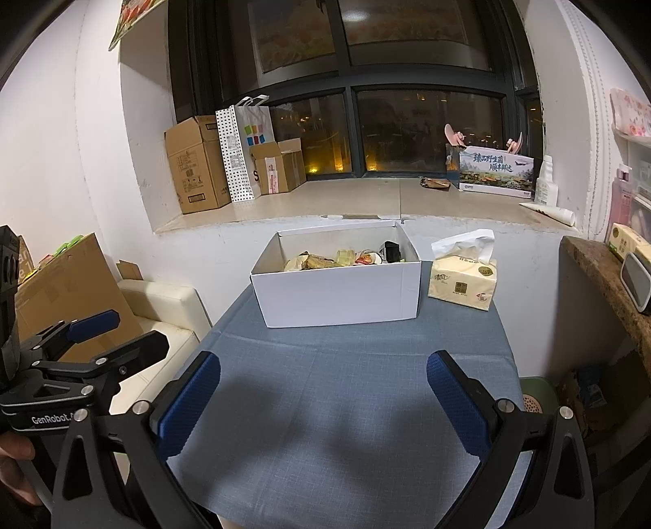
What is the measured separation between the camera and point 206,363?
0.10 m

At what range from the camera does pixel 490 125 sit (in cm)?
73.0

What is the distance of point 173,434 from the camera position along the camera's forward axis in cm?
6.4

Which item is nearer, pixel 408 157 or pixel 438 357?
pixel 438 357

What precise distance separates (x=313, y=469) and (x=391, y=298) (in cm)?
29.2

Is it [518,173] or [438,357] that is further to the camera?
[518,173]

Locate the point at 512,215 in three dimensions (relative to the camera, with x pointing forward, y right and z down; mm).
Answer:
(506, 512, -177)

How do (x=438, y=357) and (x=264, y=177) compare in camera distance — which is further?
(x=264, y=177)

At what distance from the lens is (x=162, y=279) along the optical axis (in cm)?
96.5

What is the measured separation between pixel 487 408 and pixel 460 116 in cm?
114.0

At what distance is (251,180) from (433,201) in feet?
2.20

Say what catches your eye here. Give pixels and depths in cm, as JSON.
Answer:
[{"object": "printed carton", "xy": [494, 173], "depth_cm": 64.1}, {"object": "tissue pack", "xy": [462, 280], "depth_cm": 41.3}]

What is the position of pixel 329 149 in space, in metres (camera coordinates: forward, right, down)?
(1.020, 0.039, -0.595)

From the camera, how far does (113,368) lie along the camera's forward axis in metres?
0.09

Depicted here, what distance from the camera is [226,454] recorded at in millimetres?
257

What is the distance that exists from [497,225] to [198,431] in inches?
28.37

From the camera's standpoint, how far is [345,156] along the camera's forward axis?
1.02 meters

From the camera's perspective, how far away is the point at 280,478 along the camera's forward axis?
0.23m
